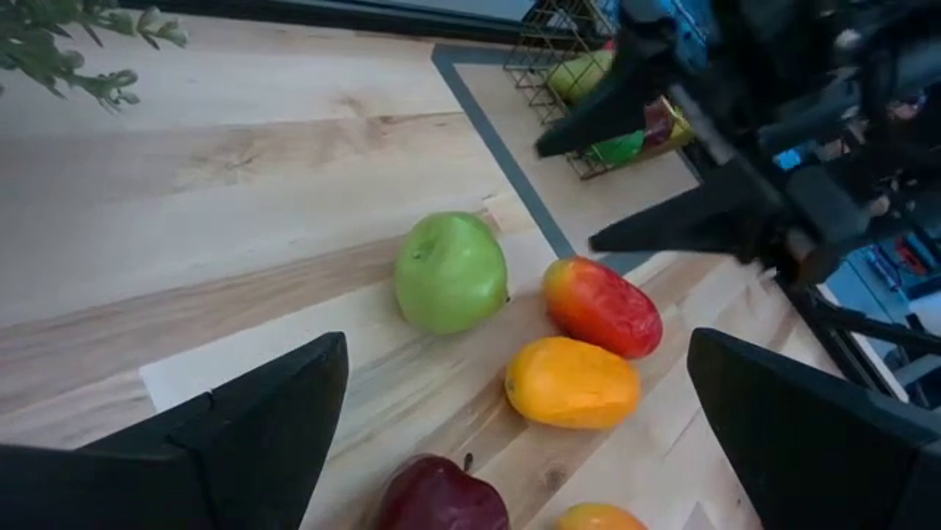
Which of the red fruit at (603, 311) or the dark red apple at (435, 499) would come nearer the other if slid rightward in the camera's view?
the dark red apple
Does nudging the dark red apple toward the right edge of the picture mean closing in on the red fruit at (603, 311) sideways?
yes
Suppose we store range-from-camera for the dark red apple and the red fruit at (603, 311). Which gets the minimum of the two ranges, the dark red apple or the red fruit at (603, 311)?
the dark red apple
